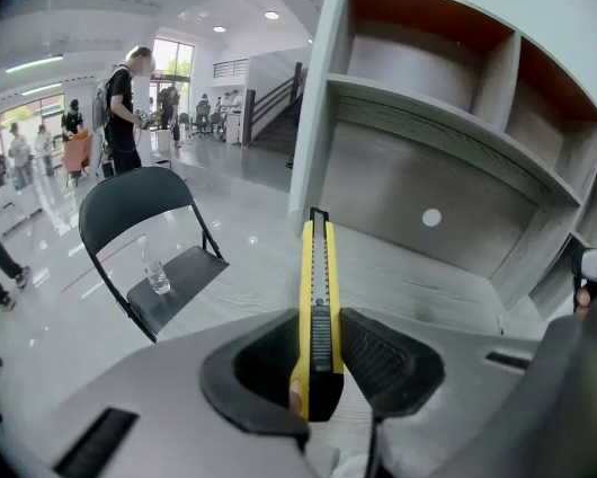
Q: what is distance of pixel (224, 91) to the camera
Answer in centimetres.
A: approximately 317 cm
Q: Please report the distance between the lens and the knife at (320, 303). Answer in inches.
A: approximately 4 in
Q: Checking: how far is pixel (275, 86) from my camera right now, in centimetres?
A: approximately 326 cm
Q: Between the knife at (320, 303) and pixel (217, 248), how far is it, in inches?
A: approximately 30 in
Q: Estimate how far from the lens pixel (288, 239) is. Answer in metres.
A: approximately 0.40 m
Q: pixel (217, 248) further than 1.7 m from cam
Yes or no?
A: no
